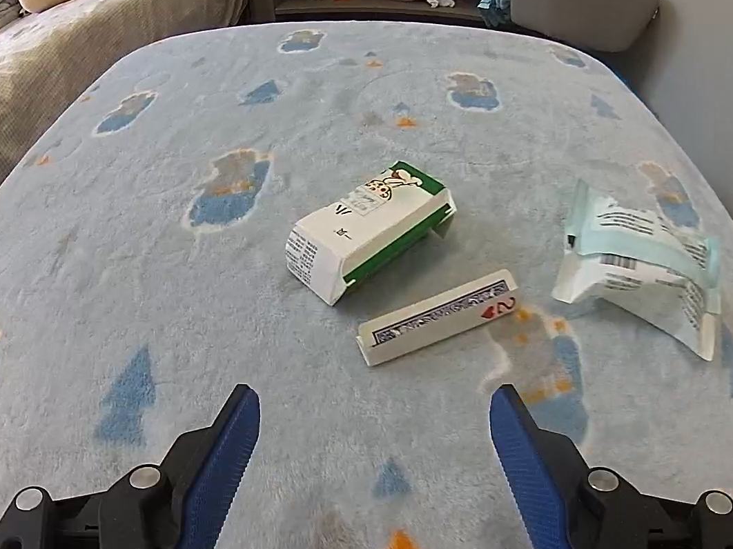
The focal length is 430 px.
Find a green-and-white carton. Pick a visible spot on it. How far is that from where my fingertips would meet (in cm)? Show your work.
Where the fingertips would meet: at (373, 407), depth ≈ 13.1 cm
Green-and-white carton: at (335, 247), depth ≈ 19.7 cm
Forward = object depth − fingertip depth = 19.7 − 13.1 = 6.6 cm
Right of the fingertips ≈ -1.8 cm
Down from the fingertips ≈ -5.8 cm
Total distance = √(forward² + right² + down²) = √(6.6² + (-1.8)² + (-5.8)²) = 9.0 cm
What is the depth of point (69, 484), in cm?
14.5
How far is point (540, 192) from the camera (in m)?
0.272
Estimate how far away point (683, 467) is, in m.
0.155
